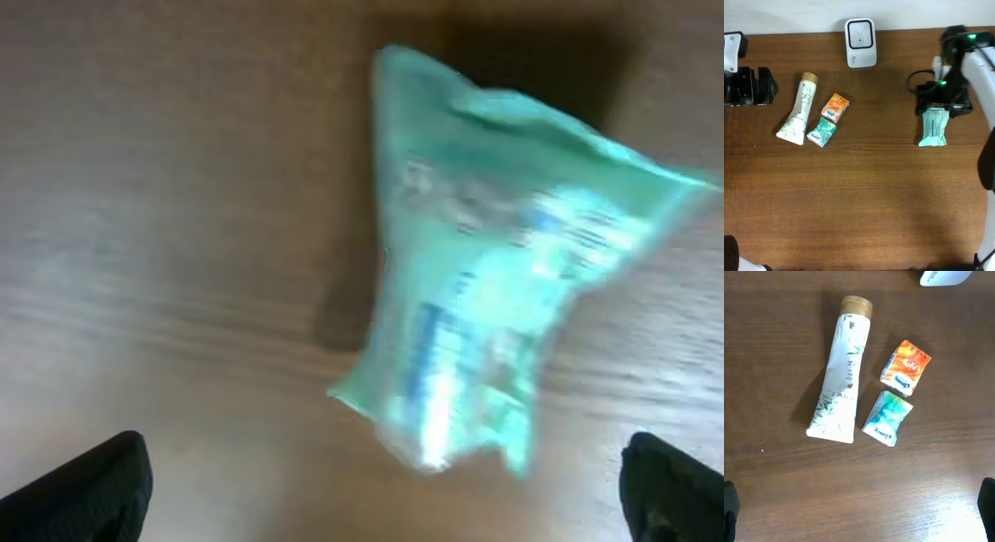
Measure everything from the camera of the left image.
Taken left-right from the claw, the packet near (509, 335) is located 0.033 m to the right.
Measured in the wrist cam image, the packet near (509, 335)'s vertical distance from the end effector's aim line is 0.004 m up.
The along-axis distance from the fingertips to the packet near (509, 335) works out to 0.040 m.
